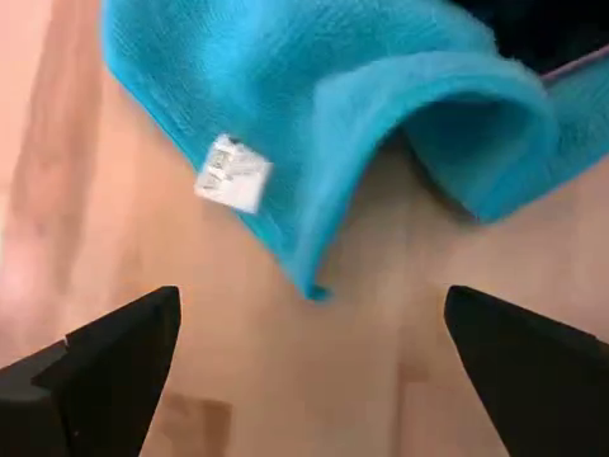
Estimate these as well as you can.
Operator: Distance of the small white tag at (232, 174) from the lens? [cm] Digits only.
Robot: 12.8
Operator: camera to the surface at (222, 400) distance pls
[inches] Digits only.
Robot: 4.9
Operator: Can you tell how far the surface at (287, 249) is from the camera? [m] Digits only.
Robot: 0.127
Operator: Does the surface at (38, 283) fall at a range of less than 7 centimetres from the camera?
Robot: nope
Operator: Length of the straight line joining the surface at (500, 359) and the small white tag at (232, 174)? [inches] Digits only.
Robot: 3.4
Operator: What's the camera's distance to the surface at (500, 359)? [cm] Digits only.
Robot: 8.8
